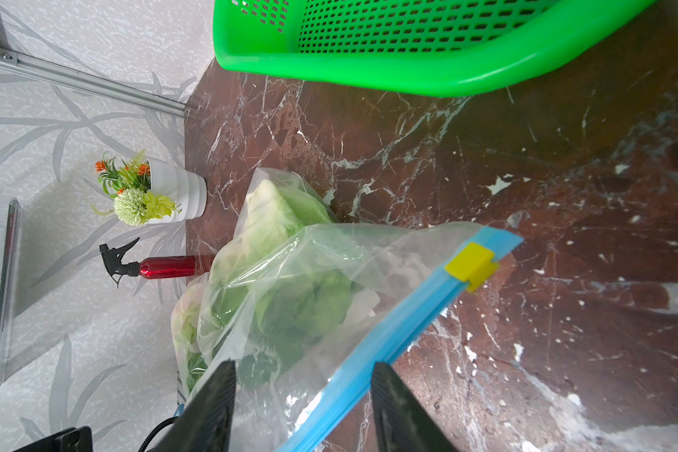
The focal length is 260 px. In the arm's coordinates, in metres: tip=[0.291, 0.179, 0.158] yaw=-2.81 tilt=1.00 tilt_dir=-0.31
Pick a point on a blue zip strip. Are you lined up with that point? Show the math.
Blue zip strip: at (380, 350)
Spot straight below the gripper: (463, 310)
Error right in the image ≈ 0.012 m (measured in the arm's xy plane; from this camera angle, the point appears left of the landing spot)
Error up in the image ≈ 0.004 m
Image right, in the arm's axes = (cos(yaw), sin(yaw)) = (cos(-2.81), sin(-2.81)) = (-0.946, -0.326)
Image up, in the arm's axes = (-sin(yaw), cos(yaw)) = (0.326, -0.946)
Move = error right × image right + error up × image up = 0.012 × (-0.946, -0.326) + 0.004 × (0.326, -0.946) = (-0.010, -0.008) m
Target = tip + move = (0.291, 0.179) + (-0.010, -0.008) = (0.281, 0.171) m
Distance to move = √((-0.010)² + (-0.008)²) = 0.013 m
Lined up (within 0.02 m)? 0.013 < 0.02, so yes
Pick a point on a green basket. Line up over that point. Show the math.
Green basket: at (357, 25)
Spot straight below the gripper: (463, 310)
Error right in the image ≈ -0.086 m
Error up in the image ≈ 0.251 m
Image right, in the arm's axes = (cos(yaw), sin(yaw)) = (cos(-2.81), sin(-2.81)) = (-0.946, -0.326)
Image up, in the arm's axes = (-sin(yaw), cos(yaw)) = (0.326, -0.946)
Move = error right × image right + error up × image up = -0.086 × (-0.946, -0.326) + 0.251 × (0.326, -0.946) = (0.163, -0.209) m
Target = tip + move = (0.291, 0.179) + (0.163, -0.209) = (0.454, -0.030) m
Distance to move = √(0.163² + (-0.209)²) = 0.265 m
Lined up before the move (within 0.02 m)? 0.265 ≥ 0.02, so no
